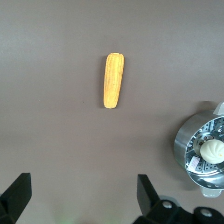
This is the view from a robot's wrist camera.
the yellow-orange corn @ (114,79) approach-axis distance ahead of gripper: 14.0 inches
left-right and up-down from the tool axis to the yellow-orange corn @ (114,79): right 2.3 inches and up 4.4 inches
